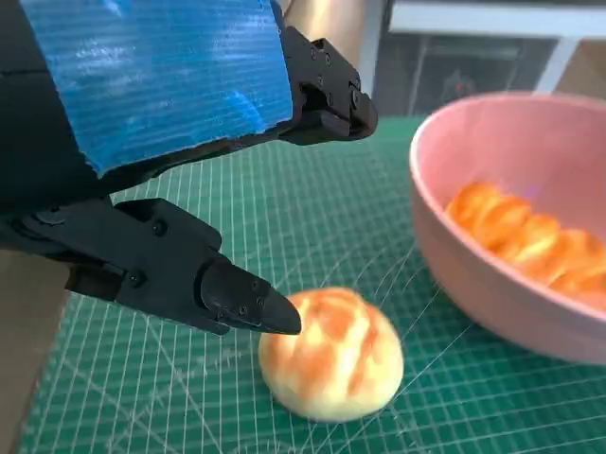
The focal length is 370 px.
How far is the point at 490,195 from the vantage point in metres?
0.244

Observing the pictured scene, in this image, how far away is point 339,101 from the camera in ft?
0.367

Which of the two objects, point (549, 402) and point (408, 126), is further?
point (408, 126)

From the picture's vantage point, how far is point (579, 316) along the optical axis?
149mm

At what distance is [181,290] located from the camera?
0.290 feet

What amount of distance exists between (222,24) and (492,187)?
0.778 ft

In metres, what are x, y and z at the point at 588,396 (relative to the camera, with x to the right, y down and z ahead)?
(0.172, 0.101, 0.221)

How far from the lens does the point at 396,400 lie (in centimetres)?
21.9

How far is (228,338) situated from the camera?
0.246m

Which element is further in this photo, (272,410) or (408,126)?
(408,126)

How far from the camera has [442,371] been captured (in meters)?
0.232

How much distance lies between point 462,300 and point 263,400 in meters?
0.129

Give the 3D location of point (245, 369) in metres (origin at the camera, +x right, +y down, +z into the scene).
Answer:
(-0.035, 0.087, 0.231)

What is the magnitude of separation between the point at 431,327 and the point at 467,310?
44 millimetres

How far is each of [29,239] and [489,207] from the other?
0.241m

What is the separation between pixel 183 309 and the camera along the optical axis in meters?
0.089

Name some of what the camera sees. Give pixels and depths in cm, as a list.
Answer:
- roll (332, 354): 19.1 cm
- bowl (492, 275): 16.7 cm

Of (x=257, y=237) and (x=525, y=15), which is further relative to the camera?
(x=525, y=15)
